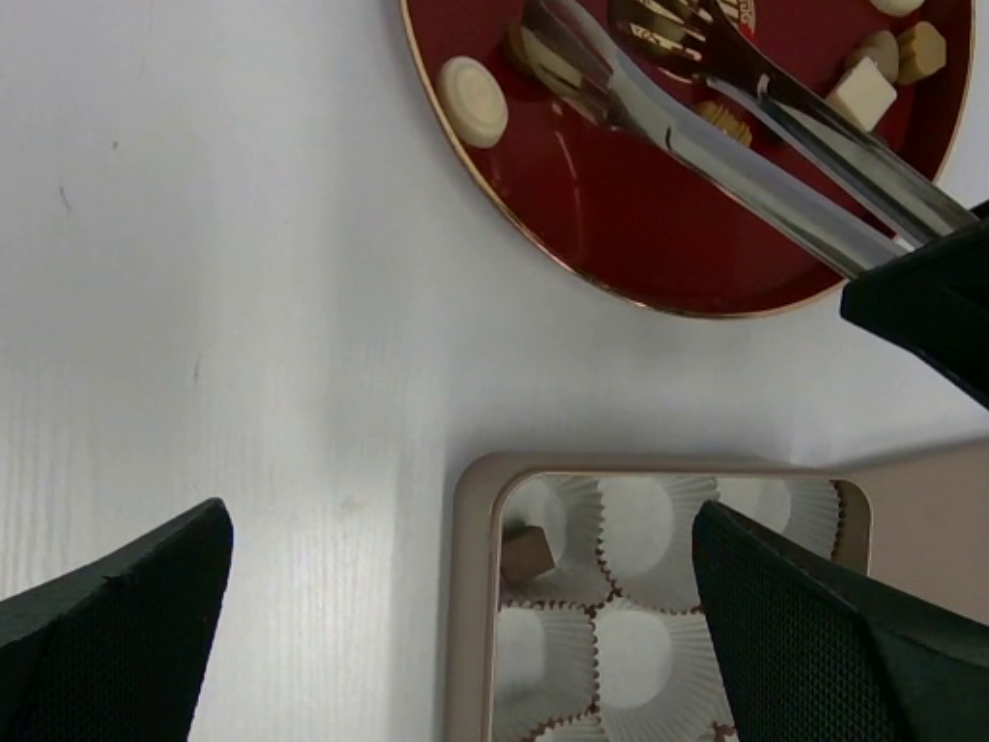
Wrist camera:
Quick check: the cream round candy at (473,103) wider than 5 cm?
No.

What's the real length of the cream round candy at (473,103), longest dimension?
3.8 cm.

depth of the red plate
35.3 cm.

